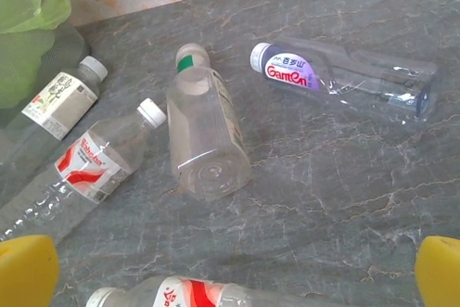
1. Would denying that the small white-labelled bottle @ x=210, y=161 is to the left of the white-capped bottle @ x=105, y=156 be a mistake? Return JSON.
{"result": "no"}
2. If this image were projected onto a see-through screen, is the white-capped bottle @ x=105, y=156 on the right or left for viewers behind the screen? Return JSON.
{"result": "right"}
